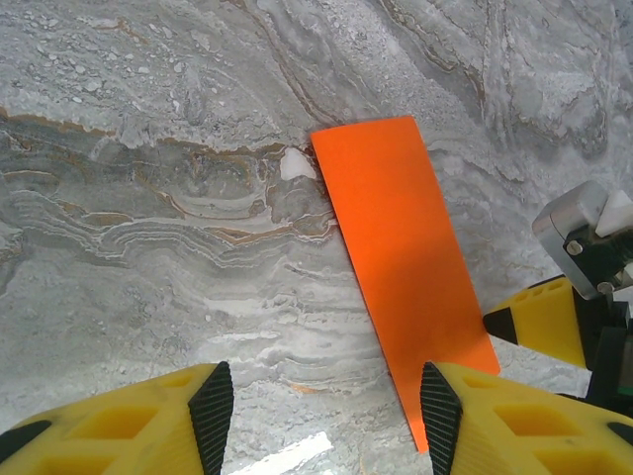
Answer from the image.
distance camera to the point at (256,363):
18 cm
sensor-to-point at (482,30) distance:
34 cm
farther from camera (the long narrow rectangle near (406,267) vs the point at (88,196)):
the long narrow rectangle near (406,267)
